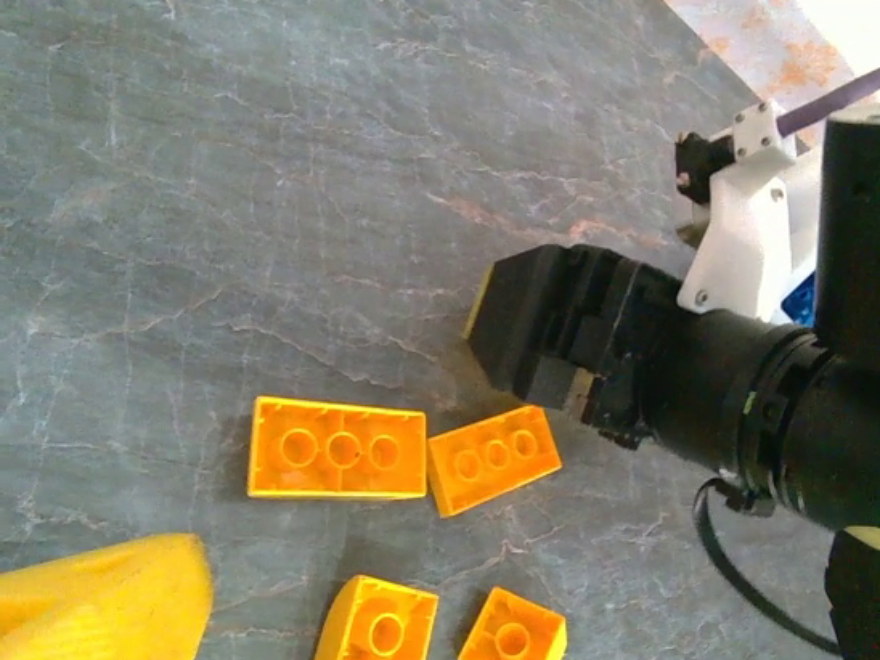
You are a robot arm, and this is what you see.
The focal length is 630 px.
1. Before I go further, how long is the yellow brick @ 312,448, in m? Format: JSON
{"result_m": 0.062}
